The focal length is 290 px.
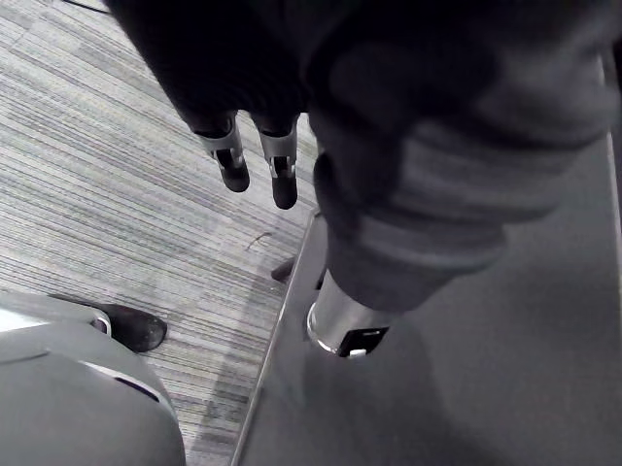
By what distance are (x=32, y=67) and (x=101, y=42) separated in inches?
4.85

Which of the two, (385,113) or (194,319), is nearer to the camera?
(385,113)

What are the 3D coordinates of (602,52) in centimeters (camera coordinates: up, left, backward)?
(2.7, -4.0, -4.0)

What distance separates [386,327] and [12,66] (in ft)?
2.370

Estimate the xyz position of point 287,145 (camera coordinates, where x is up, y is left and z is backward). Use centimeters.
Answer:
(4.8, 1.5, -14.4)

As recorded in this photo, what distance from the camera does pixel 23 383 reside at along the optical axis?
0.362ft

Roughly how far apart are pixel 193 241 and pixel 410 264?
0.555 metres

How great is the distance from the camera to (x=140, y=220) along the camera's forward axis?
52.9 centimetres

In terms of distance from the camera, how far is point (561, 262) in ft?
0.436

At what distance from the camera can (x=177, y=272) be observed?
54.3 centimetres

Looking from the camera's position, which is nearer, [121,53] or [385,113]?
[385,113]

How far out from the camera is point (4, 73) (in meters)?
0.471

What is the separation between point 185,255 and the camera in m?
0.553

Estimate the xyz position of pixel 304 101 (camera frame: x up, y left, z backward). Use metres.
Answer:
(0.036, 0.004, -0.076)

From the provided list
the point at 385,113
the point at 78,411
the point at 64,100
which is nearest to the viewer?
the point at 385,113

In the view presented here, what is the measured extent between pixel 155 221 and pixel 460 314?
1.759 ft

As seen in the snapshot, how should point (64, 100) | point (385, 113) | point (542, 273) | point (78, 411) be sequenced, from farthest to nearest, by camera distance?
point (64, 100), point (542, 273), point (78, 411), point (385, 113)

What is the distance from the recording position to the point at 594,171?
0.134m

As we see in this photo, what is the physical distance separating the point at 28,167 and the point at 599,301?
27.10 inches

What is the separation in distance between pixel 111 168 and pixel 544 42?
0.632 metres

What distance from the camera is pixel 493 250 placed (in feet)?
0.243

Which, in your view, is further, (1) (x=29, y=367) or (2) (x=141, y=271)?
(2) (x=141, y=271)

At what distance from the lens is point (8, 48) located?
1.565 ft
